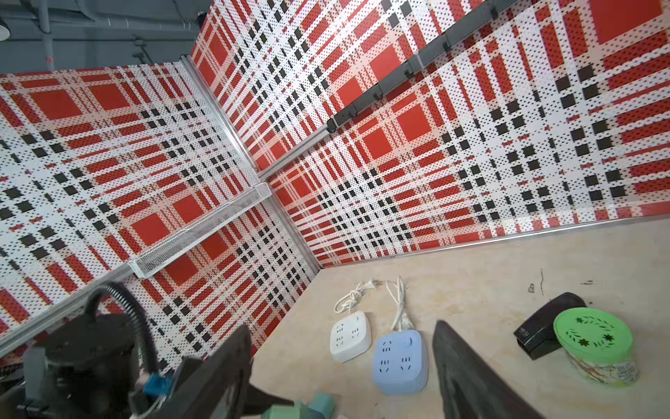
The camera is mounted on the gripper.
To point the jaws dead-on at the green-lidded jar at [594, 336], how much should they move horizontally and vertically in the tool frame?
right: 12.4 inches, down: 7.0 inches
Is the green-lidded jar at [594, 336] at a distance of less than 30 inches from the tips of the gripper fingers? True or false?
true
